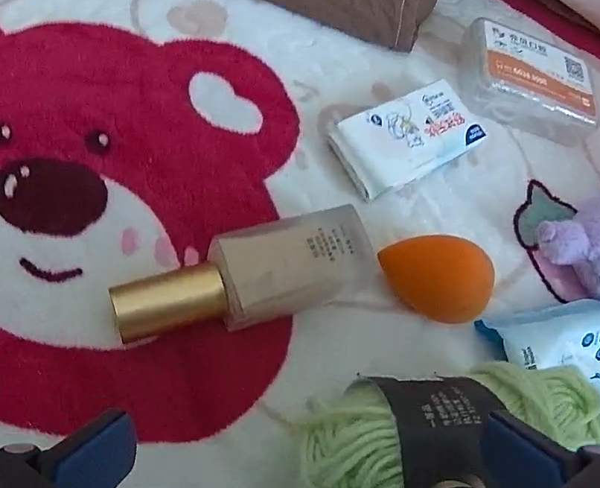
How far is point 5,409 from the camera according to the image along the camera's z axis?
189 millimetres

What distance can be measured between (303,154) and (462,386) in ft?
0.471

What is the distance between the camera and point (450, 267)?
0.238 metres

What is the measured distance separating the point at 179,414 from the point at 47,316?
0.068 meters

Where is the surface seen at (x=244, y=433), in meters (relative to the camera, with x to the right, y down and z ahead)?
(-0.022, 0.075, 0.212)

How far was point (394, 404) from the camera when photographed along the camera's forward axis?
171 millimetres

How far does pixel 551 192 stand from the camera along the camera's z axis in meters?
0.310

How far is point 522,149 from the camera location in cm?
31.9

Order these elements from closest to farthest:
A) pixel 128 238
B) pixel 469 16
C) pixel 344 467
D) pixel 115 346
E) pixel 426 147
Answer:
1. pixel 344 467
2. pixel 115 346
3. pixel 128 238
4. pixel 426 147
5. pixel 469 16

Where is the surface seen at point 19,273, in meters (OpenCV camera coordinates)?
(-0.119, 0.011, 0.215)

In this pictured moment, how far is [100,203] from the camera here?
0.237 metres

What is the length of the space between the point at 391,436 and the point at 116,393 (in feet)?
0.360

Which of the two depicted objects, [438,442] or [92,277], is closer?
[438,442]

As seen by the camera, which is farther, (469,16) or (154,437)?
(469,16)

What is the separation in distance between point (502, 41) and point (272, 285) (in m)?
0.214

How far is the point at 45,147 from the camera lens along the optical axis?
0.789 ft

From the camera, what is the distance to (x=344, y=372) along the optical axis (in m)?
0.234

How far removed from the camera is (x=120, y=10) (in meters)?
0.285

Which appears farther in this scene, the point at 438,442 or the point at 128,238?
the point at 128,238

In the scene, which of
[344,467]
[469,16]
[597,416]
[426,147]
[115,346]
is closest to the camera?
[344,467]

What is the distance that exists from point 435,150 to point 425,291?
0.080 m

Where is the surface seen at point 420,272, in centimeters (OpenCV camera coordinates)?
(5.3, 1.2, 24.1)

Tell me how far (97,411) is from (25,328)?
4.6cm
